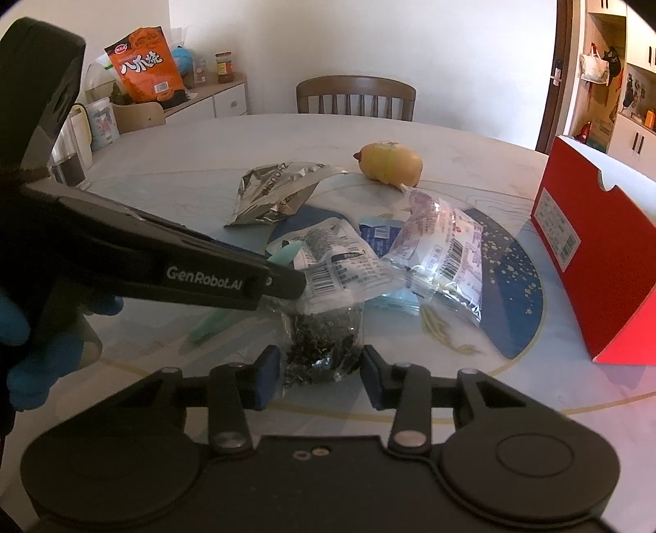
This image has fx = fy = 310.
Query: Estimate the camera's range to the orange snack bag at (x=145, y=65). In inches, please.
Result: The orange snack bag at (x=145, y=65) sits about 21.4 inches away.
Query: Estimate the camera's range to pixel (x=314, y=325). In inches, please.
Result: Pixel (x=314, y=325) sits about 5.7 inches away.
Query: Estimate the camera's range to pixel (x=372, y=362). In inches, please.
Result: Pixel (x=372, y=362) sits about 4.6 inches away.
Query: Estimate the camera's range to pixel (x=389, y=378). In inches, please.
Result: Pixel (x=389, y=378) sits about 3.9 inches away.
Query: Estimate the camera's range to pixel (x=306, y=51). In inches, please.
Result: Pixel (x=306, y=51) sits about 37.2 inches away.
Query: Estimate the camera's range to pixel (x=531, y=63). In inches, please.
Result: Pixel (x=531, y=63) sits about 30.2 inches away.
